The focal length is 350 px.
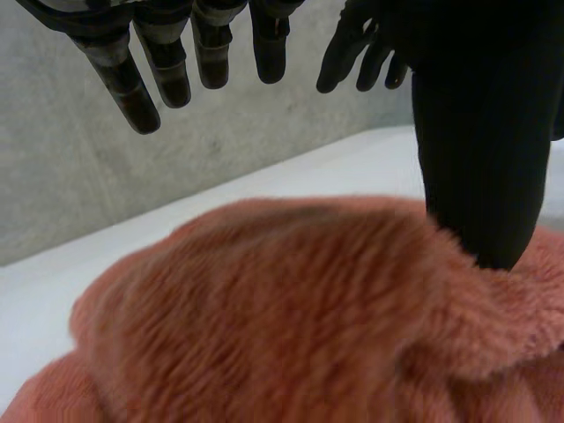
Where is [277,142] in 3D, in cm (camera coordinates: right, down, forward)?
(-1.2, -15.6, 74.7)

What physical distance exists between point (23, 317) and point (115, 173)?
1.017 ft

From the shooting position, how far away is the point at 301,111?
30.54 inches

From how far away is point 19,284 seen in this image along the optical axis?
0.399 m

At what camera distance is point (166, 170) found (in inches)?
24.19

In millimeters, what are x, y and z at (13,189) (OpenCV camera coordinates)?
(-385, -35, 490)

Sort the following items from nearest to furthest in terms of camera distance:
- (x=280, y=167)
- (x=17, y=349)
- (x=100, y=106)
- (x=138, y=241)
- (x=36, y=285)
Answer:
1. (x=17, y=349)
2. (x=36, y=285)
3. (x=138, y=241)
4. (x=100, y=106)
5. (x=280, y=167)

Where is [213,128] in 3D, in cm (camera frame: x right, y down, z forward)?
(-13.2, -16.4, 65.8)

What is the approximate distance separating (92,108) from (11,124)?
4.28 inches

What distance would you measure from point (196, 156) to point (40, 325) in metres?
0.417

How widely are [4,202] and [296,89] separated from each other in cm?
56.7

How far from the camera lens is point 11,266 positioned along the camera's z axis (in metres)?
0.486

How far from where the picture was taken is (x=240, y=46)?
669mm

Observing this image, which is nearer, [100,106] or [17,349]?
[17,349]

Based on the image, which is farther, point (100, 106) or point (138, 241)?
point (100, 106)

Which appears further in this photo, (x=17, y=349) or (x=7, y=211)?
(x=7, y=211)

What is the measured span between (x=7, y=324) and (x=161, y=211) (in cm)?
31.0

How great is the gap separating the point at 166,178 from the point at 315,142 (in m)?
0.361

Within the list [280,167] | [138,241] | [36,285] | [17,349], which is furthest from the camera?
[280,167]

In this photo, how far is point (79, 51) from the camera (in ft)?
1.695

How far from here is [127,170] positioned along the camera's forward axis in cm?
57.6

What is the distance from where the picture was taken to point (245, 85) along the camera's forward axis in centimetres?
68.7

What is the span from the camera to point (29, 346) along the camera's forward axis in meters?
0.251
